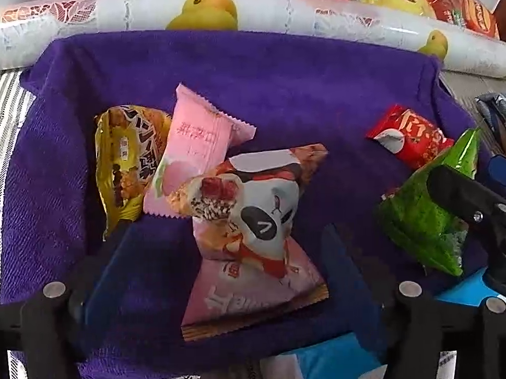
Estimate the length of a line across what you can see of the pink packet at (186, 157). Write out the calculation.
Real span ≈ 6.6 cm
Edge pixels: (153, 213), (216, 108)
Span in pixels = sqrt((216 - 153)^2 + (213 - 108)^2) = 122 px
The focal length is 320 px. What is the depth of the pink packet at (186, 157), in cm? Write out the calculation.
Distance from the camera = focal length * real span / span in pixels = 320 * 6.6 / 122 = 17.3 cm
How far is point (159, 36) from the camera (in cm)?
21.9
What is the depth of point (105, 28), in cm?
20.7
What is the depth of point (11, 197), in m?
0.123
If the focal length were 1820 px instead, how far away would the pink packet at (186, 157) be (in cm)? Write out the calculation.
Distance from the camera = focal length * real span / span in pixels = 1820 * 6.6 / 122 = 98.5 cm
